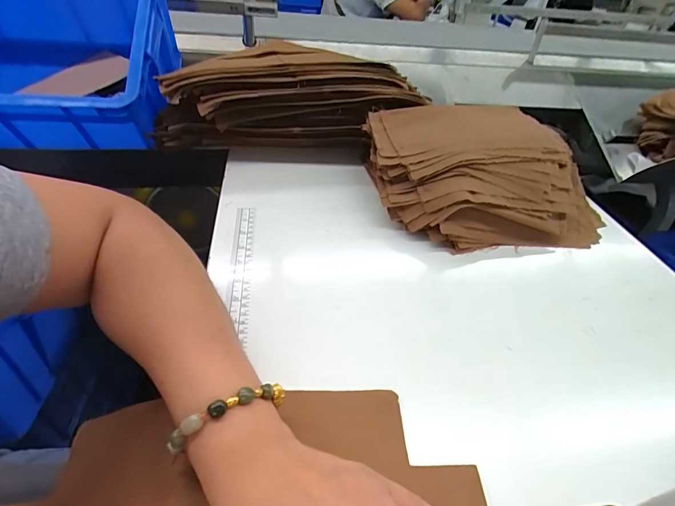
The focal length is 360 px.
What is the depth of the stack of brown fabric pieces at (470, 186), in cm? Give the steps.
Edges: (372, 182), (579, 174)
Actual size ≈ 27.1 cm
Apparent size = √((579 − 372)² + (182 − 174)²) = 207 px
Depth = focal length × actual size / apparent size = 360 × 27.1 / 207 = 47.1 cm
